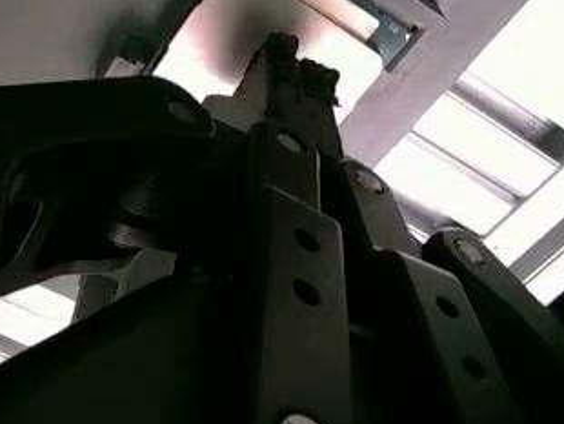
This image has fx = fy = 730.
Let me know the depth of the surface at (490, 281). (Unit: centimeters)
It's 11.5 cm away.

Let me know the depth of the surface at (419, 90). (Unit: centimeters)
It's 18.1 cm away.

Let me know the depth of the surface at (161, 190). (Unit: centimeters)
It's 10.7 cm away.

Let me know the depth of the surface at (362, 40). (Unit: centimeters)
It's 15.9 cm away.

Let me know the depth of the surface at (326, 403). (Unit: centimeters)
It's 7.1 cm away.

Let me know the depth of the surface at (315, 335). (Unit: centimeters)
It's 7.9 cm away.

